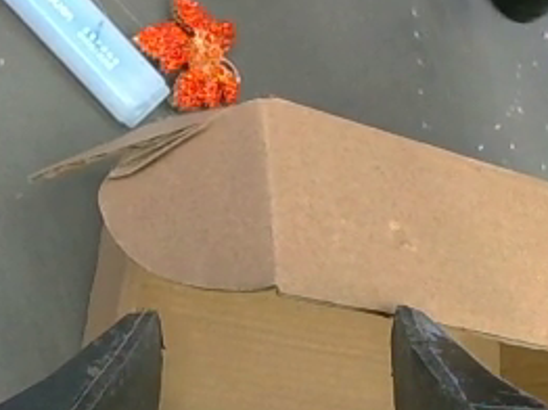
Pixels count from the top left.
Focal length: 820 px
**Question:** From the camera, how far is point x=484, y=67?
**Answer:** 38.6cm

**Question:** Report the depth value at point x=170, y=180.
**Answer:** 16.9cm

**Question:** distance from camera to point x=467, y=260?
**Answer:** 16.8cm

**Question:** Depth reading at point x=371, y=28?
**Answer:** 36.3cm

**Question:** From where this photo was taken, how far away is point x=210, y=306?
**Answer:** 29.4cm

**Question:** closer to camera: point x=364, y=367 or point x=438, y=1?
**Answer:** Point x=364, y=367

**Question:** need distance point x=484, y=67 to point x=364, y=367
**Answer:** 15.9cm

